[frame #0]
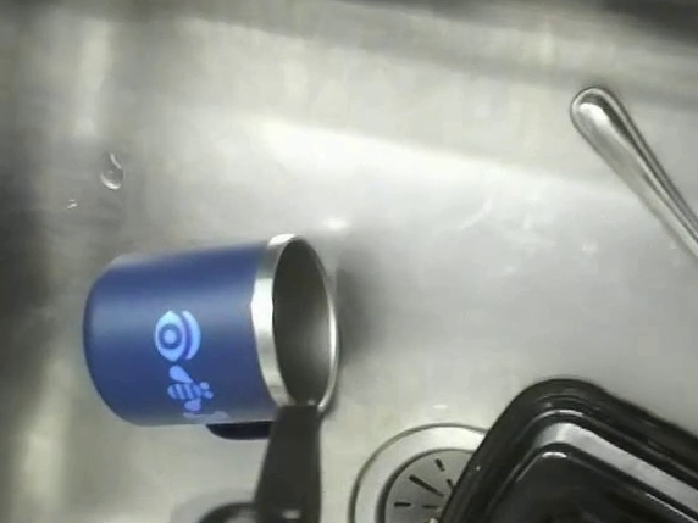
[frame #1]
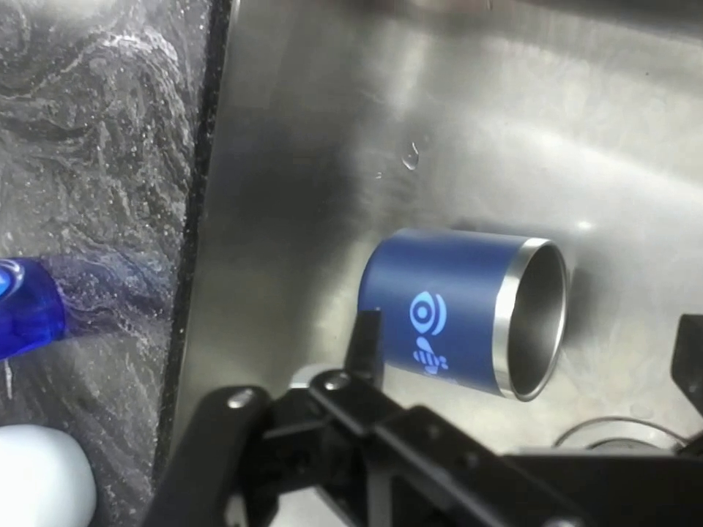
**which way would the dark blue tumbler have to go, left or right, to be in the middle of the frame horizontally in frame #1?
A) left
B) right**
A

